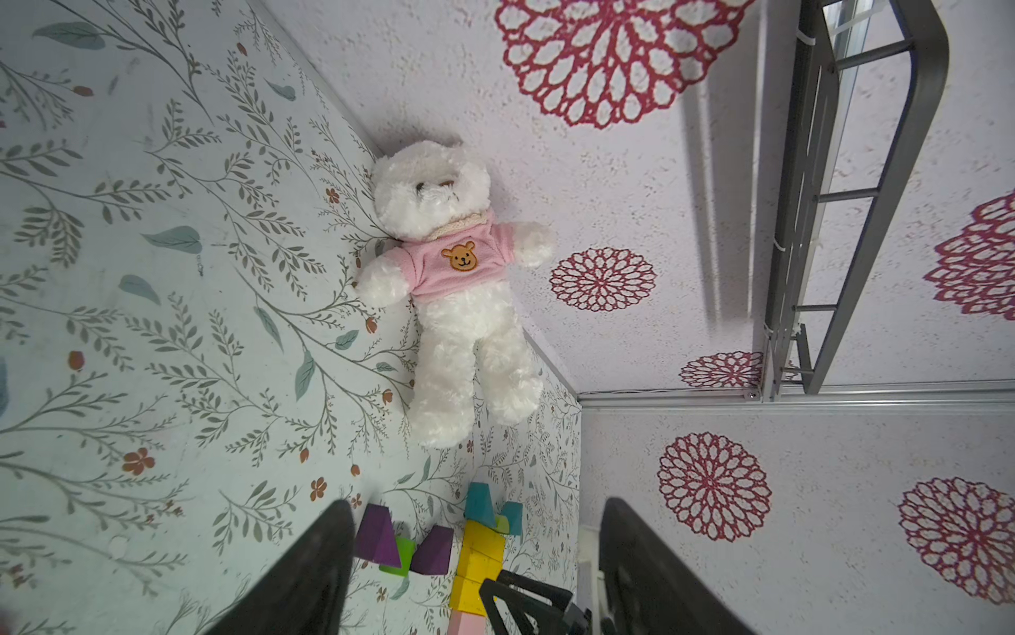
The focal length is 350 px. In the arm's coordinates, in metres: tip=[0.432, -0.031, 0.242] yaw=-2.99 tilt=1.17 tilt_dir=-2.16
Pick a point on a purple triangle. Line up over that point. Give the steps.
Purple triangle: at (431, 559)
Going straight down, the gripper lands at: (161, 466)
Offset right in the image ≈ 0.236 m
Offset up in the image ≈ -0.104 m
Image right, in the arm's axes = (cos(yaw), sin(yaw)) = (cos(-2.99), sin(-2.99)) = (-0.989, -0.151)
Image up, in the arm's axes = (-sin(yaw), cos(yaw)) = (0.151, -0.989)
Move = offset right × image right + offset up × image up = 0.236 × (-0.989, -0.151) + (-0.104) × (0.151, -0.989) = (-0.249, 0.067) m
Target = tip + move = (0.432, -0.031) + (-0.249, 0.067) = (0.183, 0.036) m
Length of the move = √((-0.249)² + 0.067²) = 0.258 m
Lined up to begin with (within 0.02 m)? 0.258 ≥ 0.02, so no
